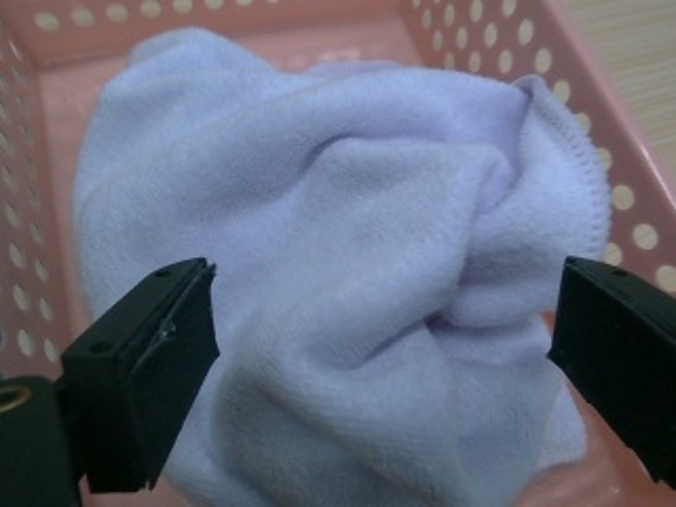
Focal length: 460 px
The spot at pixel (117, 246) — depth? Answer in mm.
around 149 millimetres
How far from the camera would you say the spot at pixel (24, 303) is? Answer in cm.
around 15.1 centimetres
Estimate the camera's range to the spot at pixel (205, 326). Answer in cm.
around 9.2 centimetres
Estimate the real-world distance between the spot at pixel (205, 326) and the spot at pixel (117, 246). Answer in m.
around 0.074 metres
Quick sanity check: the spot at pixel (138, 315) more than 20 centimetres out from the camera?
no
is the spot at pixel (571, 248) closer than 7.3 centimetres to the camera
no
